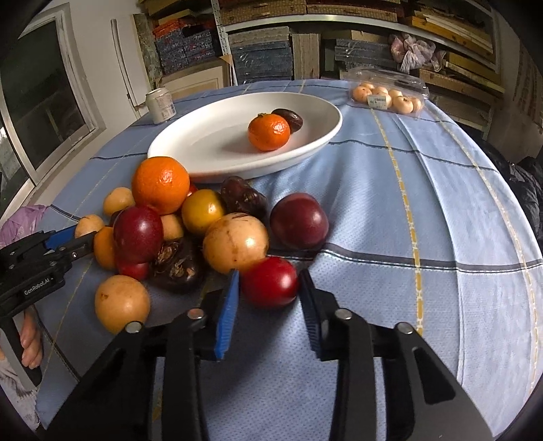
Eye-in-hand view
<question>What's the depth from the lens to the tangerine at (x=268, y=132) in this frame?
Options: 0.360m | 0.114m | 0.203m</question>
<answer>0.203m</answer>
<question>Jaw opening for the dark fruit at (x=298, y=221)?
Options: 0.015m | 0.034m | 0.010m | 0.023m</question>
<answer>0.034m</answer>
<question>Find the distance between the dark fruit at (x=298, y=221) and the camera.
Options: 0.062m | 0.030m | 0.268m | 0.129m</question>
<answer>0.129m</answer>
